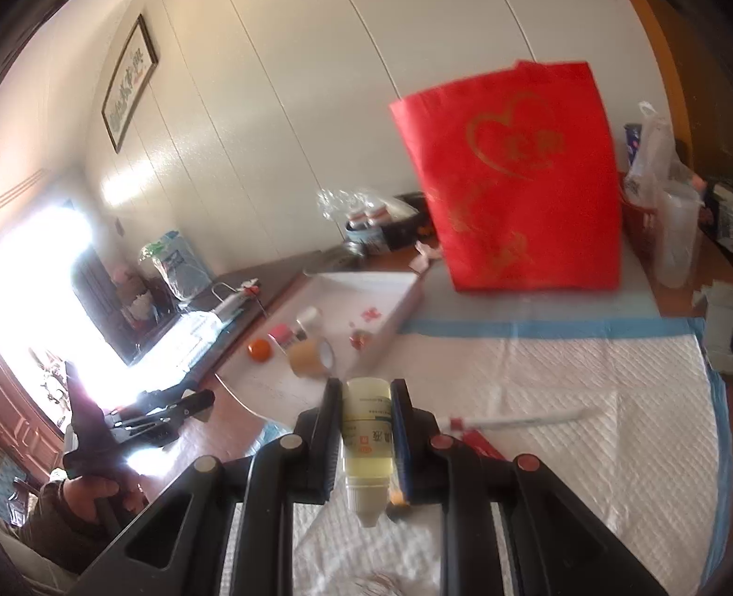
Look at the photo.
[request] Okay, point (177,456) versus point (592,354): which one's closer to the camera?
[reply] point (592,354)
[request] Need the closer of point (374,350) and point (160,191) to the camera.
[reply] point (374,350)
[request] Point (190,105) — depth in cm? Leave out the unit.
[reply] 91.9
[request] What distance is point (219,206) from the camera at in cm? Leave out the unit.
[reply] 125.9
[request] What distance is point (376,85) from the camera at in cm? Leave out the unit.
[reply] 65.1
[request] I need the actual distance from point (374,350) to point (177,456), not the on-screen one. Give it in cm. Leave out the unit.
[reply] 37.9
